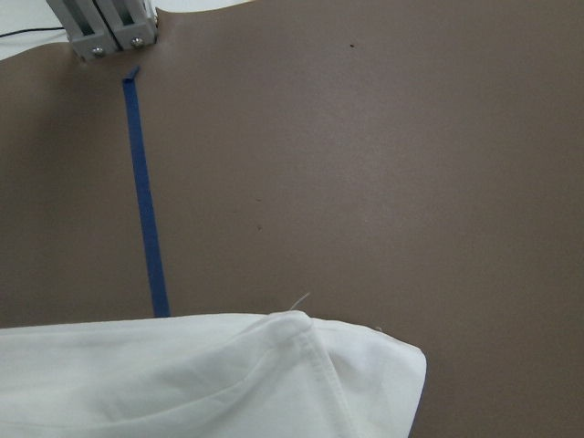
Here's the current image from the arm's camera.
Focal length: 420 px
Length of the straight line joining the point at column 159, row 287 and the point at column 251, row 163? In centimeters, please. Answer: 10.8cm
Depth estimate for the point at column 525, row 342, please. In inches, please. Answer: 9.9in
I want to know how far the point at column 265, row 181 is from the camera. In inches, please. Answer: 12.0in
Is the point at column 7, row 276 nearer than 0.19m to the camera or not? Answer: no
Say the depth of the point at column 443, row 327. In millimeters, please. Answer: 257mm
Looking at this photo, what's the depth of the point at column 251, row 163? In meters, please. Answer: 0.310m
